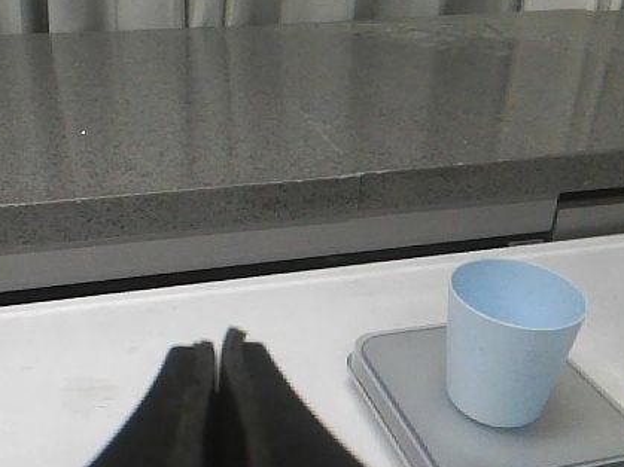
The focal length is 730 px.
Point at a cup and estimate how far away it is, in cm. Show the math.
Position in the image: (513, 341)
Opposite edges: (516, 259), (516, 427)
Size in the image = 427 - 259 = 168 px
True size ≈ 10.1 cm
Depth = focal length × true size / size in the image = 730 × 10.1 / 168 = 43.9 cm
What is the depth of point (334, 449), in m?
0.084
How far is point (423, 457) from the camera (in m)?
0.427
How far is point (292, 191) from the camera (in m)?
0.635
